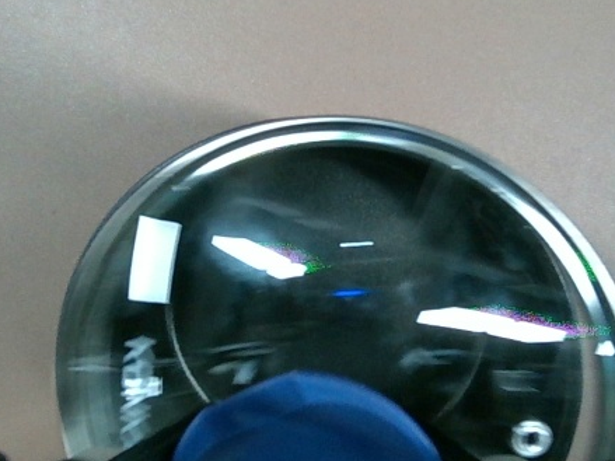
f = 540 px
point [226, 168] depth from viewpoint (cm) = 17
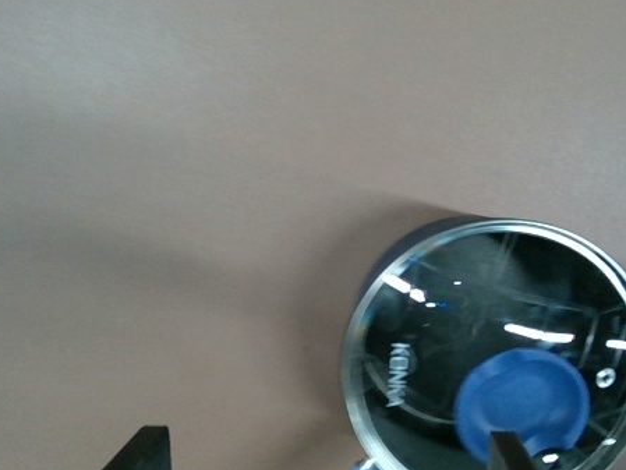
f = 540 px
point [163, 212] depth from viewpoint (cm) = 38
